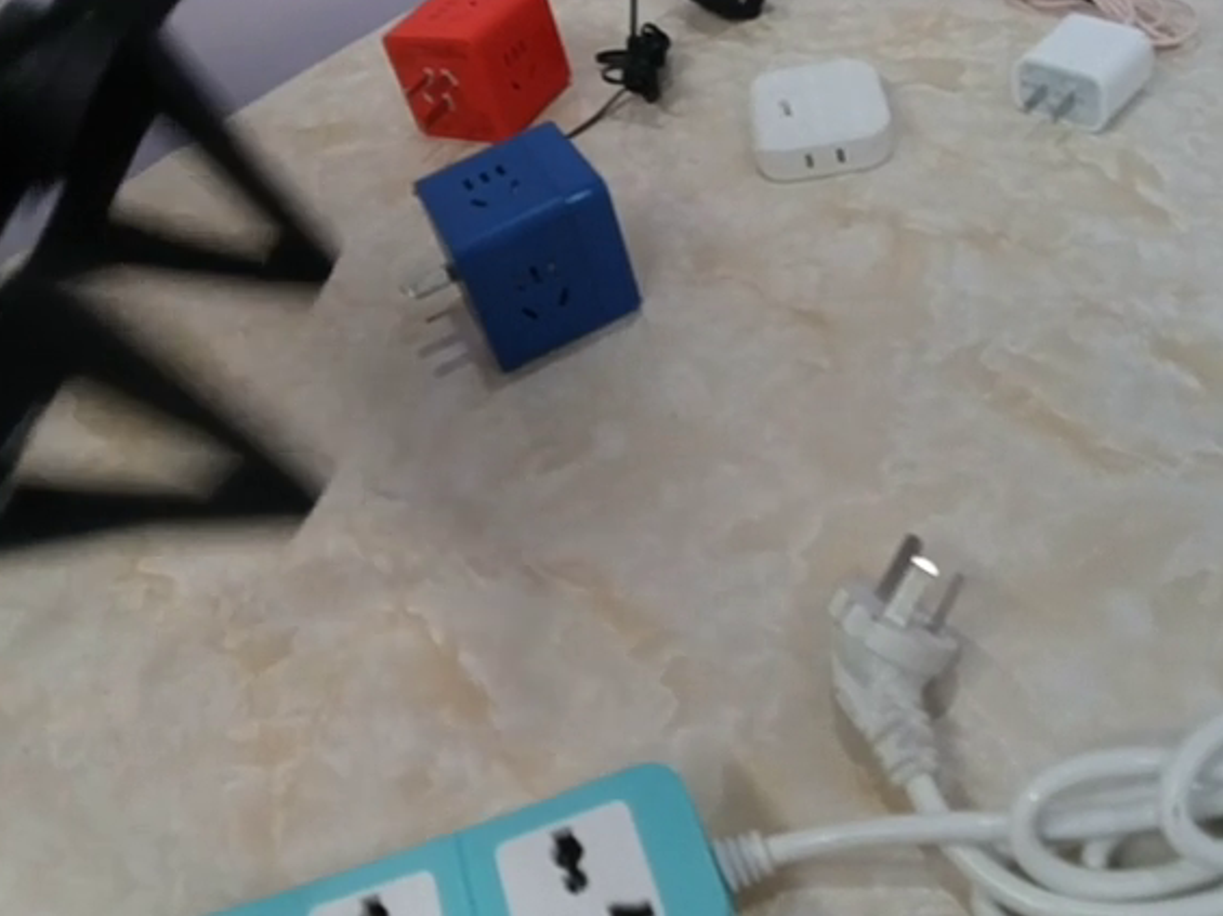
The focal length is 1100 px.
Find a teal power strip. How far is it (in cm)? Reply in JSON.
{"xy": [587, 897], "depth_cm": 24.0}
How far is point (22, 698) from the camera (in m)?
0.373
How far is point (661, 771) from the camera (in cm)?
25.5
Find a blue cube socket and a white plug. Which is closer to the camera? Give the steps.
Blue cube socket: pixel (524, 221), depth ≈ 36.8 cm
White plug: pixel (823, 120), depth ≈ 43.0 cm
Compare the depths: 36.8 < 43.0
Closer to the camera: blue cube socket
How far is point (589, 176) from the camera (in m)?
0.370
